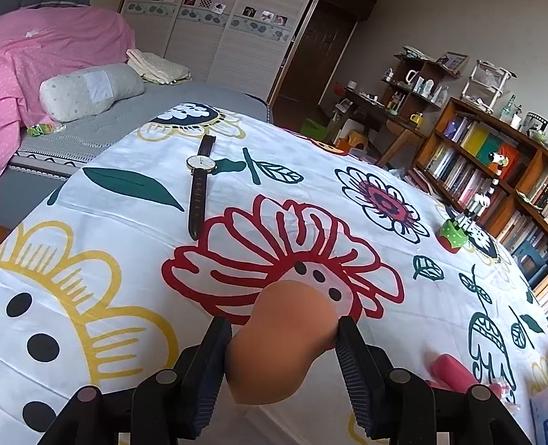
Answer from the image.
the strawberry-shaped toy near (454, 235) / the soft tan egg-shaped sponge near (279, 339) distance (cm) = 35.3
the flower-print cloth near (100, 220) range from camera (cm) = 18.4
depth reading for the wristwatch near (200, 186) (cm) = 23.1
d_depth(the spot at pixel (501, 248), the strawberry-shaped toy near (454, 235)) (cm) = 14.3
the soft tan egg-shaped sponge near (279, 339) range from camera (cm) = 9.7
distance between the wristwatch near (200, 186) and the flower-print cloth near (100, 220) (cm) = 8.7
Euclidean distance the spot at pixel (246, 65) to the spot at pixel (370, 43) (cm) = 196.8
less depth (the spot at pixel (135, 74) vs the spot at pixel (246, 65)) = spot at pixel (135, 74)
